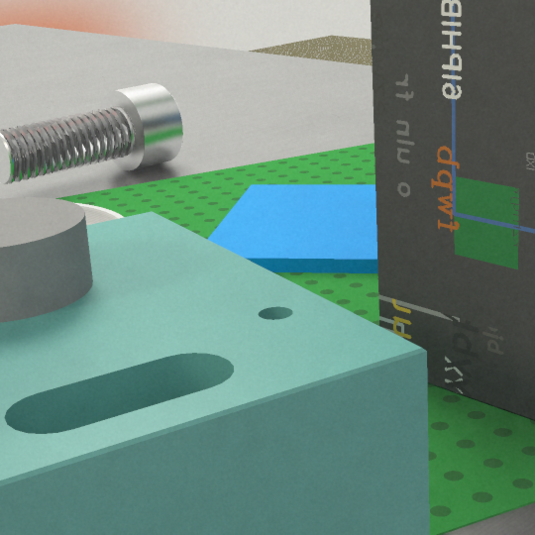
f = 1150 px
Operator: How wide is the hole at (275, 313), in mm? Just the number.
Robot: 6
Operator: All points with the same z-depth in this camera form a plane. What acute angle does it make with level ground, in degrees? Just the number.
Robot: 71
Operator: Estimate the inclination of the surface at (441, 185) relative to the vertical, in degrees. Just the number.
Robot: 0
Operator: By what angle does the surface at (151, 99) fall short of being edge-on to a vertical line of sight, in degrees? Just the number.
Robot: 51
